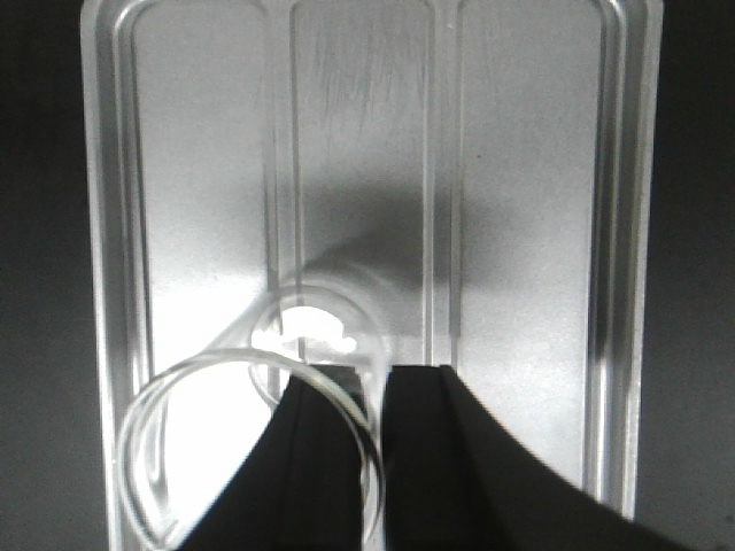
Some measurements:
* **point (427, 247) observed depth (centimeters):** 16
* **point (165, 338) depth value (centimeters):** 16
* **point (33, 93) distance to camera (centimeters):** 17
